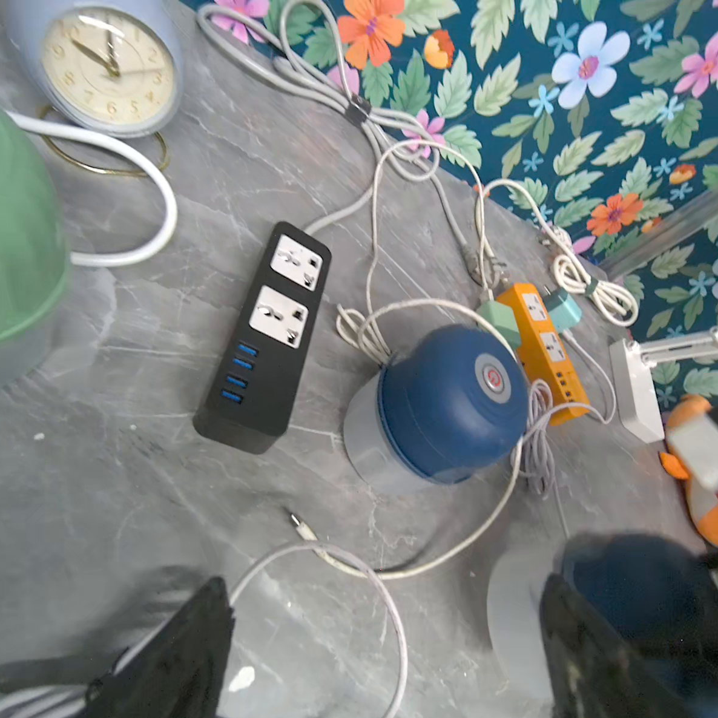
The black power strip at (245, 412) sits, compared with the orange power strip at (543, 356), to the left in the photo.
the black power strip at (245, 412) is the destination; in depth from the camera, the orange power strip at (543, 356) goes closer
